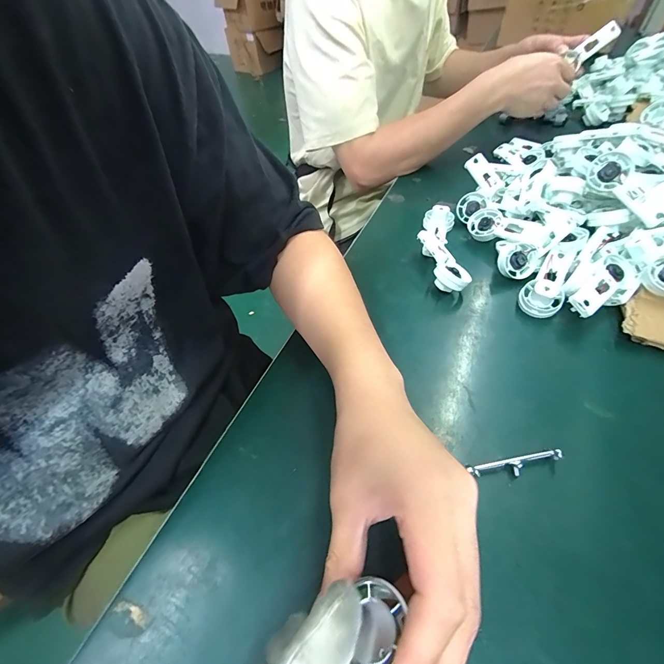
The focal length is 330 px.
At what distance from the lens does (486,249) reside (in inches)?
17.33

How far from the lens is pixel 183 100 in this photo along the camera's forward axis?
0.22m

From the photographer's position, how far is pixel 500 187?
0.46 m

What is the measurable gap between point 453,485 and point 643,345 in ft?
0.97

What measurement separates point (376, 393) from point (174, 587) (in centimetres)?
19.0

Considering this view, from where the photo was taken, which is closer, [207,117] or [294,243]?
[207,117]

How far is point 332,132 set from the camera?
1.799 ft

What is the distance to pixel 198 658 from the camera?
0.20m

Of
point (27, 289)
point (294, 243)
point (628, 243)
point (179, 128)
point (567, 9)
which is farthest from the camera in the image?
point (567, 9)

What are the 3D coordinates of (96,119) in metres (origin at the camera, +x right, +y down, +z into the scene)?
(-0.135, -0.121, 0.191)

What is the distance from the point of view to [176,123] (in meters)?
0.22

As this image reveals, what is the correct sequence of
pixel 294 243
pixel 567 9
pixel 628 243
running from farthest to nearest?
1. pixel 567 9
2. pixel 628 243
3. pixel 294 243

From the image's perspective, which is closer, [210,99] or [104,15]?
[104,15]

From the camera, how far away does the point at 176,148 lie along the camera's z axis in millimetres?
226

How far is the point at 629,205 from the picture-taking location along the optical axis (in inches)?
14.81

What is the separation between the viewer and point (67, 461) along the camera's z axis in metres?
0.29

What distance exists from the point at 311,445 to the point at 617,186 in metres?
0.43

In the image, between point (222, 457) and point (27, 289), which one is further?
point (222, 457)

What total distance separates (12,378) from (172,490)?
180 millimetres

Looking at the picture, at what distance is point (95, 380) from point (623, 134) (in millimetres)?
646

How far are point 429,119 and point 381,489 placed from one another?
573 mm

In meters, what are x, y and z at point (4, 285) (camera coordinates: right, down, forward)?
(-0.184, -0.026, 0.188)

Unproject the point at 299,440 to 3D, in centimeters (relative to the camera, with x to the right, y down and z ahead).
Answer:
(-2.7, 9.1, 27.8)
